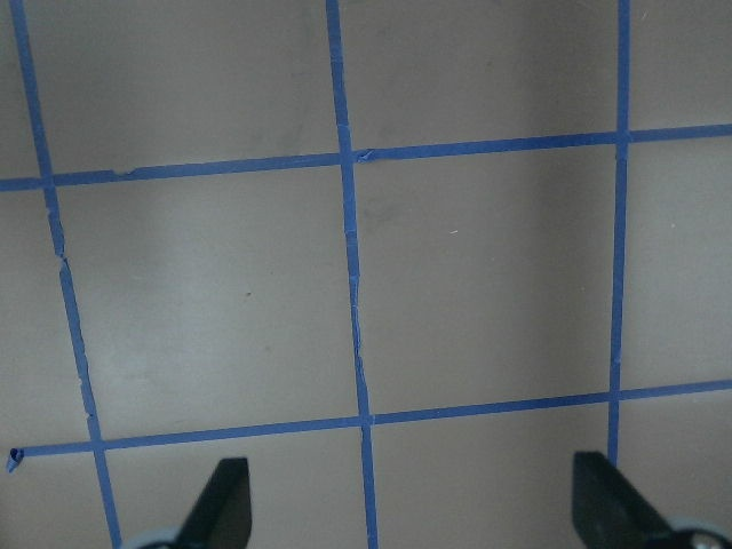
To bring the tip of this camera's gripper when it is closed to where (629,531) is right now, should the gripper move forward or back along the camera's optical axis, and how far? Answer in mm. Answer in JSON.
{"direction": "back", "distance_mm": 47}

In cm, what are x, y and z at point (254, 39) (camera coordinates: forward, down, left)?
(41.8, -18.7, 8.9)

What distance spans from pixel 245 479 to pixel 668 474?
526 mm

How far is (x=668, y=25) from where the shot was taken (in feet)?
1.43

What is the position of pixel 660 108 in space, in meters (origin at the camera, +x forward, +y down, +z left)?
(0.449, -0.143, -0.248)

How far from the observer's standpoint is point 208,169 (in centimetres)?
43.7

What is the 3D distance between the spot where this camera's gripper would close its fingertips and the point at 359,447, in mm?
354

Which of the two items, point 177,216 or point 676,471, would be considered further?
point 676,471

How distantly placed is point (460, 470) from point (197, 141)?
15.03 inches

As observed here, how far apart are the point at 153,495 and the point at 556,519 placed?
39.1 cm

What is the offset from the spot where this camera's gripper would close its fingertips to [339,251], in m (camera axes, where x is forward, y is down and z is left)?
(0.298, -0.080, 0.037)

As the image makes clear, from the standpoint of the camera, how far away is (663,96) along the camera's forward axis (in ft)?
1.47

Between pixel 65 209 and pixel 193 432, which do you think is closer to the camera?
pixel 65 209

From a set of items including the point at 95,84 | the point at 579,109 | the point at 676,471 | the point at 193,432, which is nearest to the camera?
the point at 95,84

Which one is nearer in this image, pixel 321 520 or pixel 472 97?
pixel 472 97

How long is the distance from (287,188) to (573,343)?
11.58 inches

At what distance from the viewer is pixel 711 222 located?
0.47 metres

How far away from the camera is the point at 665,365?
0.50 meters

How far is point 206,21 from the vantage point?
0.41 m

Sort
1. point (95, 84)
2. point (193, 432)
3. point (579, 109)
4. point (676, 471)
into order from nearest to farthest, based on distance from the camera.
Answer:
1. point (95, 84)
2. point (579, 109)
3. point (193, 432)
4. point (676, 471)

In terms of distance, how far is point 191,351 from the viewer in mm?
468

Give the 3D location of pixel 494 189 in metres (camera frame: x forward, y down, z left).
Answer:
(0.455, -0.075, -0.109)

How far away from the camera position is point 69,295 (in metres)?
0.45

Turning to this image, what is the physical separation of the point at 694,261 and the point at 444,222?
0.23 m

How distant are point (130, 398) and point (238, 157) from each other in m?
0.23

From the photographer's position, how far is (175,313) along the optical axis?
46.0 centimetres

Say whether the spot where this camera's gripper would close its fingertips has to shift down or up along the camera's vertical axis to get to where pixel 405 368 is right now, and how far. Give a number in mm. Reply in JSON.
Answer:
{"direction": "down", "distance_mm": 27}
